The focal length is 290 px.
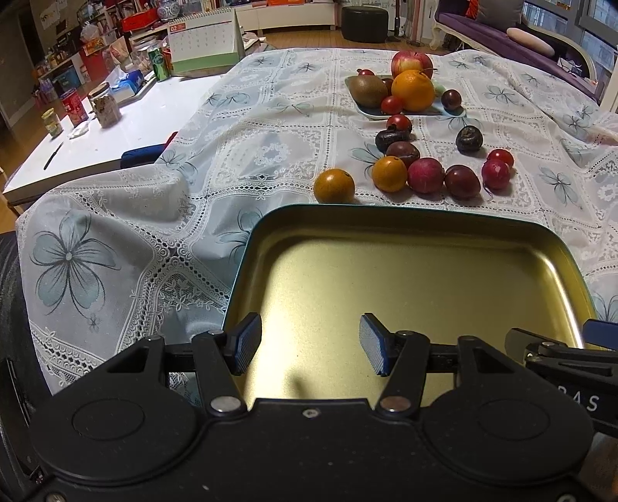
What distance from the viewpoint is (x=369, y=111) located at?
39.1cm

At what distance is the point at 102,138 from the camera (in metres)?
0.660

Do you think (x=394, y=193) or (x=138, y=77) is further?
(x=138, y=77)

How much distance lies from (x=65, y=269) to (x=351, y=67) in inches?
23.88

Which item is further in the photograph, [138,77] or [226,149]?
[138,77]

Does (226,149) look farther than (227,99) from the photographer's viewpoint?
No

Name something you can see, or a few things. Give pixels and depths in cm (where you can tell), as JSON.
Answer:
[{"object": "white side table", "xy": [116, 143], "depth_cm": 62.4}, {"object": "pale plate", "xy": [371, 110], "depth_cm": 39.2}, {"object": "empty gold metal tray", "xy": [405, 231], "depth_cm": 25.5}, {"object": "purple sofa", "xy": [501, 35]}, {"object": "desk calendar", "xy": [203, 42], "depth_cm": 71.9}, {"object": "green can", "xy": [159, 63], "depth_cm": 81.7}]

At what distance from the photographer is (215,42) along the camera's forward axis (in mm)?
719

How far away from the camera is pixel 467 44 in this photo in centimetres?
177.1

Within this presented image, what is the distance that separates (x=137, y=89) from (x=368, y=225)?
3.431 feet

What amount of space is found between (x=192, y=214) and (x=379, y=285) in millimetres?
205

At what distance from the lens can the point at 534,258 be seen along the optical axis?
0.773ft

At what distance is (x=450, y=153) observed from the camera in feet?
1.091

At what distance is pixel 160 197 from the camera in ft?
0.827

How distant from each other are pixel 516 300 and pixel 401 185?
16.5cm

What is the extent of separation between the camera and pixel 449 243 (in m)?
0.251

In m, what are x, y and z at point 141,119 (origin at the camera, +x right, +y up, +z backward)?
(-0.510, 0.394, -0.685)

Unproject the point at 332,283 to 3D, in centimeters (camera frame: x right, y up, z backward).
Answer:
(1.7, -2.7, -23.7)
